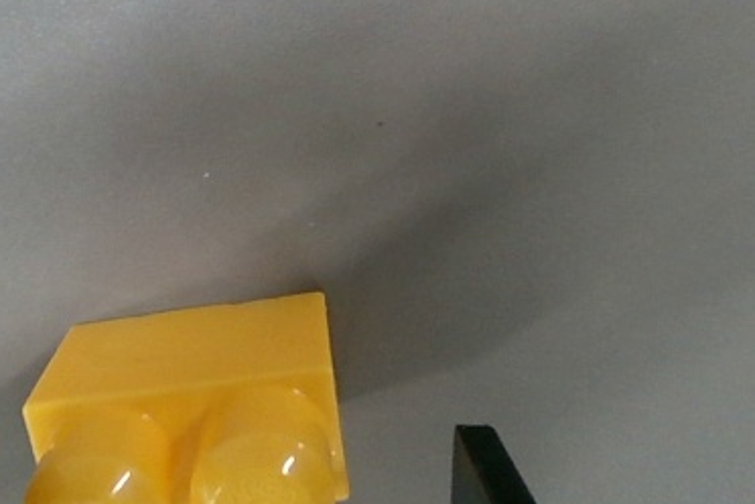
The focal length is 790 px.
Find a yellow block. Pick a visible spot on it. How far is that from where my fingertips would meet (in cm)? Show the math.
Where the fingertips would meet: pixel (224, 442), depth: about 16.4 cm
Yellow block: pixel (189, 411), depth: about 15.3 cm
Ahead = object depth - fingertip depth = 15.3 - 16.4 = -1.1 cm
Right of the fingertips: about -0.6 cm
Down from the fingertips: about -1.0 cm
Straight-line distance = sqrt(ahead^2 + right^2 + down^2) = sqrt((-1.1)^2 + (-0.6)^2 + (-1.0)^2) = 1.6 cm
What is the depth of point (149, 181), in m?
0.180
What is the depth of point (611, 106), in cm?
17.8
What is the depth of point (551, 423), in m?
0.194
